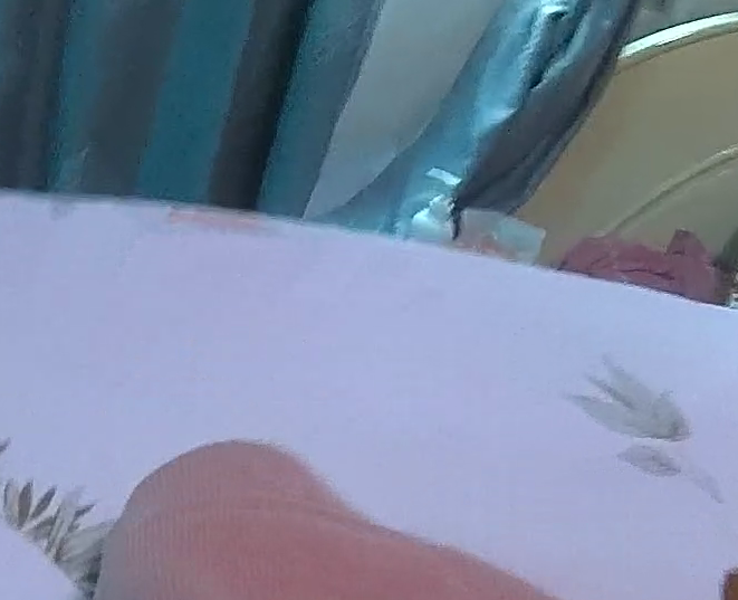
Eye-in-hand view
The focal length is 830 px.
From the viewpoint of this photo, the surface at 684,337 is 17.0 in away.
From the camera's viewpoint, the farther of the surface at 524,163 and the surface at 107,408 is the surface at 524,163.
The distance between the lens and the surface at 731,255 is 54.6 in.
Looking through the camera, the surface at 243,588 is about 6.1 in away.
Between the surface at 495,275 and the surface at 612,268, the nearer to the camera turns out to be the surface at 495,275.
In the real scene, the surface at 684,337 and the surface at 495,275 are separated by 4.5 in, point to point.
